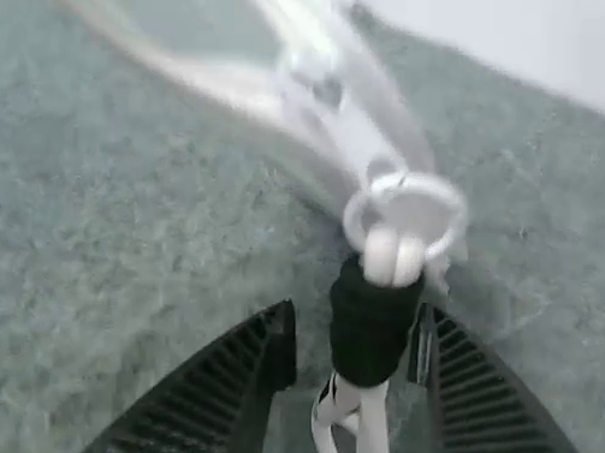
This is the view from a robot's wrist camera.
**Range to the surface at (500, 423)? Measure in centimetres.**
Somewhere near 9.0 cm.

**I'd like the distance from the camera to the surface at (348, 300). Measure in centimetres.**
13.1 cm or so.

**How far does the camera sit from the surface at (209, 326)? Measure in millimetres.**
It's 262 mm away.

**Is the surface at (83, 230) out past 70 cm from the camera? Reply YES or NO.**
NO

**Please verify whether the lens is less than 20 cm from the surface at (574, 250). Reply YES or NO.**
NO

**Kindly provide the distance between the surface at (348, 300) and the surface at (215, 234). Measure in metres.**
It comes to 0.188 m.

